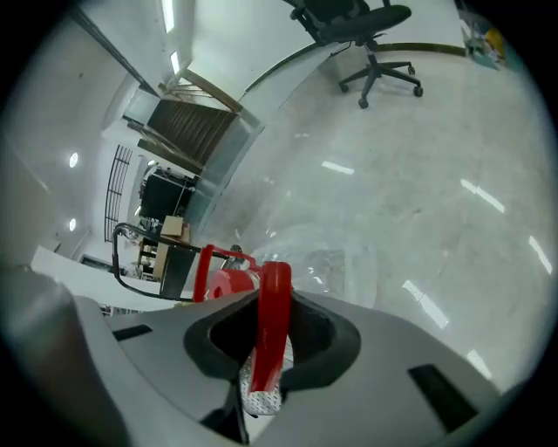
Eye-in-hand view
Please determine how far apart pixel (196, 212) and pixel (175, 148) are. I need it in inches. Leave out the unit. 100.0
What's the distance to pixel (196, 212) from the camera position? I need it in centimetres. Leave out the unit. 141.5
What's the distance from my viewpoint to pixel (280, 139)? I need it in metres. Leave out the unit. 0.880
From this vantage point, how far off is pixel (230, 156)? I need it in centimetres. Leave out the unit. 114.8
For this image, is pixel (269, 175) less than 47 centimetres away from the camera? no
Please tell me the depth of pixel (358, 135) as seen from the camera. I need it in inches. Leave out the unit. 23.7
